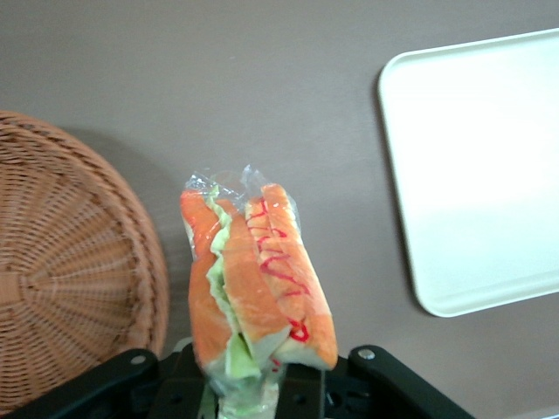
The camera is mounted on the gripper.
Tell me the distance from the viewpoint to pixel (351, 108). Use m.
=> The camera is 0.335m from pixel (351, 108).
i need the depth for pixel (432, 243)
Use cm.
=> Estimated at 34.2cm.
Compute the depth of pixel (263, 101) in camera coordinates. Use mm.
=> It's 327mm away.
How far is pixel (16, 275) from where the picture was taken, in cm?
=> 29.3cm from the camera.
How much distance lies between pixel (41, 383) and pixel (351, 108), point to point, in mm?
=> Around 383mm, point to point.
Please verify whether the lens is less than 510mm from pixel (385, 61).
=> Yes.
